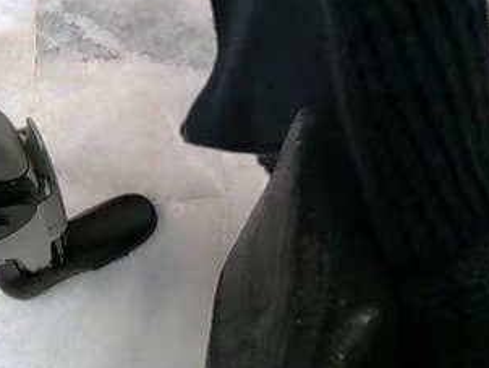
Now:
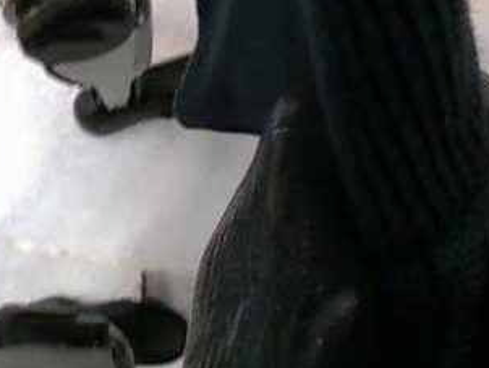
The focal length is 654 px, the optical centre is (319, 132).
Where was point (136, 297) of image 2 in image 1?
out of view
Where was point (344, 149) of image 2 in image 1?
on the gripper
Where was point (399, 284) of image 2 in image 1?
on the gripper
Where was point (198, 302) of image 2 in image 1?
on the gripper
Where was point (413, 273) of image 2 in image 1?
on the gripper
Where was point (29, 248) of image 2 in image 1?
out of view
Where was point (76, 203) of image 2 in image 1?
out of view
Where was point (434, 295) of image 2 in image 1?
on the gripper
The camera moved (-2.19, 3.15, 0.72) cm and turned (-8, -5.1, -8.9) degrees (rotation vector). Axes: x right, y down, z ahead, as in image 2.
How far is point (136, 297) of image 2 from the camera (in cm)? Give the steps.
Same point in image 1: out of view, so can't triangulate
Depth by eye ≈ 75.2 cm
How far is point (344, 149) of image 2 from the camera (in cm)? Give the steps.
Same point in image 1: it moves with the camera, so can't triangulate
Depth by eye ≈ 6.2 cm
